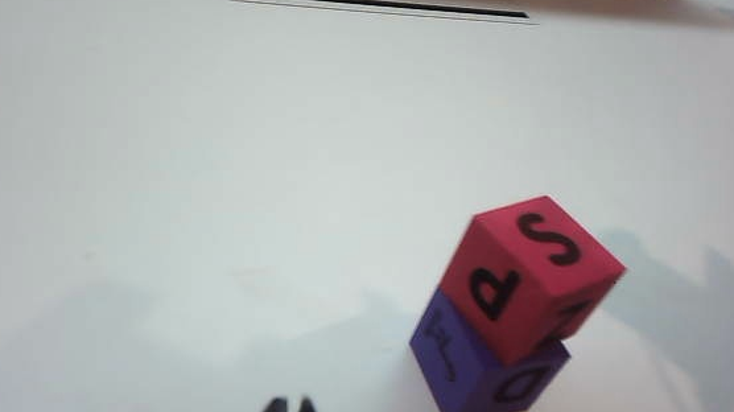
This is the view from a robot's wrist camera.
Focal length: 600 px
Input: I'm curious, is the red block at x=528, y=274 narrower than 3.6 cm?
Output: No
Input: Relative to the photo, should the red block at x=528, y=274 be pushed down or up so it arrives at the purple block at x=473, y=386?
Output: Down
